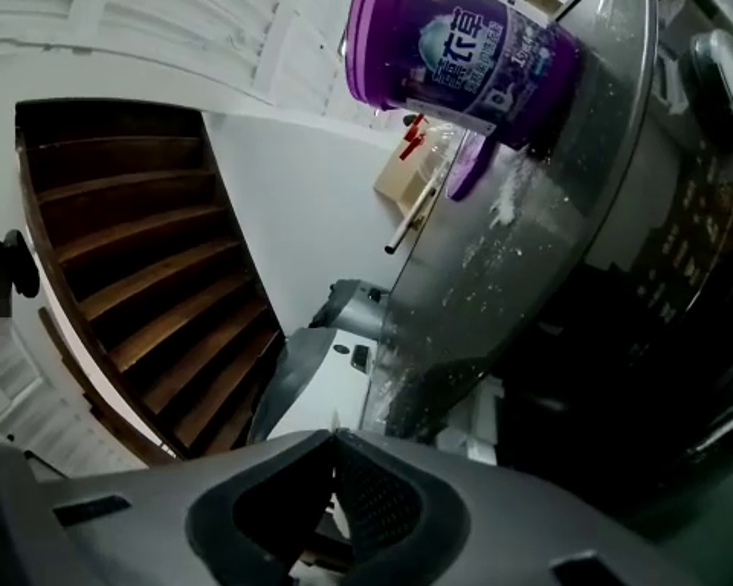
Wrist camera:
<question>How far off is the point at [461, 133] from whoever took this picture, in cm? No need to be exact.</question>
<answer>68 cm.</answer>
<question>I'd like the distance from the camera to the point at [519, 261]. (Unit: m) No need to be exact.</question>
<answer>0.13 m.</answer>
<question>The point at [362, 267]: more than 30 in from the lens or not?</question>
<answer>Yep.</answer>
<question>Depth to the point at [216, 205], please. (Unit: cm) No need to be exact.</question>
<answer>145 cm.</answer>
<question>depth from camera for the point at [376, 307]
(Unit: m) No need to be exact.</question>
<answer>1.22 m.</answer>
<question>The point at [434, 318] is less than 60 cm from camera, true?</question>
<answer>Yep.</answer>
